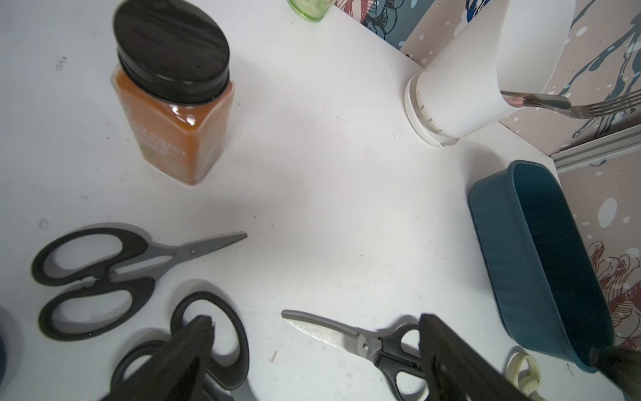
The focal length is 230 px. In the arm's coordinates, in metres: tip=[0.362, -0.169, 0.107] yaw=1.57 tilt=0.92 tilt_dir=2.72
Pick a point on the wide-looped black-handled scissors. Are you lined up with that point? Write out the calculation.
Wide-looped black-handled scissors: pixel (137, 281)
Where the gripper would land if lowered straight down: (258, 304)
Error right in the picture ≈ -0.081 m
Error up in the picture ≈ 0.016 m
Picture right, in the arm's axes = (cos(yaw), sin(yaw)) = (cos(1.57), sin(1.57)) = (0.001, 1.000)
Picture up, in the arm's axes = (-sin(yaw), cos(yaw)) = (-1.000, 0.001)
Move = error right × picture right + error up × picture up = -0.081 × (0.001, 1.000) + 0.016 × (-1.000, 0.001) = (-0.016, -0.081) m
Goal = tip + move = (0.362, -0.169) + (-0.016, -0.081) = (0.346, -0.250) m
Length of the move = √((-0.016)² + (-0.081)²) = 0.083 m
Lined up (within 0.02 m)? 0.083 ≥ 0.02, so no
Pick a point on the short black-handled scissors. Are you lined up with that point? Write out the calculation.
Short black-handled scissors: pixel (381, 350)
Where the gripper would land if lowered straight down: (258, 304)
Error right in the picture ≈ 0.116 m
Error up in the picture ≈ -0.040 m
Picture right, in the arm's axes = (cos(yaw), sin(yaw)) = (cos(1.57), sin(1.57)) = (0.001, 1.000)
Picture up, in the arm's axes = (-sin(yaw), cos(yaw)) = (-1.000, 0.001)
Move = error right × picture right + error up × picture up = 0.116 × (0.001, 1.000) + (-0.040) × (-1.000, 0.001) = (0.040, 0.116) m
Goal = tip + move = (0.362, -0.169) + (0.040, 0.116) = (0.402, -0.053) m
Length of the move = √(0.040² + 0.116²) = 0.123 m
Lined up (within 0.02 m)? 0.123 ≥ 0.02, so no
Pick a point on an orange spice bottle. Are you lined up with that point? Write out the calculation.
Orange spice bottle: pixel (172, 84)
Where the gripper would land if lowered straight down: (258, 304)
Error right in the picture ≈ -0.069 m
Error up in the picture ≈ 0.087 m
Picture right, in the arm's axes = (cos(yaw), sin(yaw)) = (cos(1.57), sin(1.57)) = (0.001, 1.000)
Picture up, in the arm's axes = (-sin(yaw), cos(yaw)) = (-1.000, 0.001)
Move = error right × picture right + error up × picture up = -0.069 × (0.001, 1.000) + 0.087 × (-1.000, 0.001) = (-0.087, -0.069) m
Goal = tip + move = (0.362, -0.169) + (-0.087, -0.069) = (0.275, -0.238) m
Length of the move = √((-0.087)² + (-0.069)²) = 0.111 m
Lined up (within 0.02 m)? 0.111 ≥ 0.02, so no
